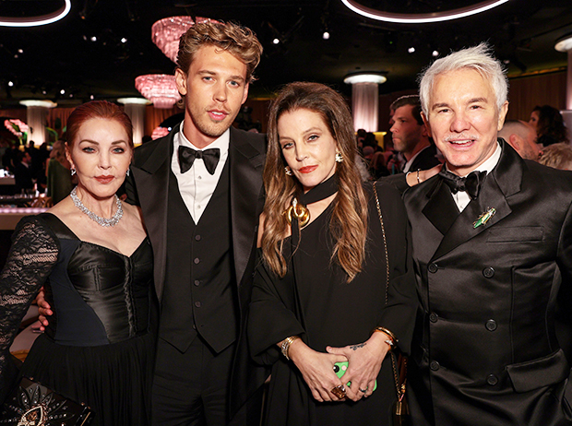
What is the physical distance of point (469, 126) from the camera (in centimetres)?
154

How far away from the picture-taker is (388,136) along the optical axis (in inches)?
596

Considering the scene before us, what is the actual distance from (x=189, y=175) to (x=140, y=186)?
0.22 m

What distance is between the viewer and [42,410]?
5.14 feet

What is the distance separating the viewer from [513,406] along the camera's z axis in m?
1.48

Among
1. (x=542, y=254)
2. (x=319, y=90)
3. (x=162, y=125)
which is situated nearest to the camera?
(x=542, y=254)

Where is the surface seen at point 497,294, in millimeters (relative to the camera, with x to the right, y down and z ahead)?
(725, 280, 1502)

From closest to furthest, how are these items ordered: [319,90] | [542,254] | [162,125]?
[542,254] → [319,90] → [162,125]

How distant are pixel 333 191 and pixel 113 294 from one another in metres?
1.00

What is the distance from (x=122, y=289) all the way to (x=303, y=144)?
96 centimetres

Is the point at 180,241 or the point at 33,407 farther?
the point at 180,241

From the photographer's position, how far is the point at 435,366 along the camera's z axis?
1.58 m

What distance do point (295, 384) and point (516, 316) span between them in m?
0.83

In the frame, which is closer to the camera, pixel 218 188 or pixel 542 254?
pixel 542 254

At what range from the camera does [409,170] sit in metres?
4.13

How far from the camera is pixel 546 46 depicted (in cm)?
981

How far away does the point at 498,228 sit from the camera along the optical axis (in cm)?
151

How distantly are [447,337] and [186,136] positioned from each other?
1434mm

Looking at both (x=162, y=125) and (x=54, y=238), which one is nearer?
(x=54, y=238)

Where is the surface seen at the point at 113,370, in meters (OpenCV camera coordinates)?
(-0.69, 0.63, 1.76)

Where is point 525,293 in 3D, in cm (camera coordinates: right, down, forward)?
(81, 27, 149)

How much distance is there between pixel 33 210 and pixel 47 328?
10.7 feet

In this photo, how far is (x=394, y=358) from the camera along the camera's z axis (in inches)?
66.5
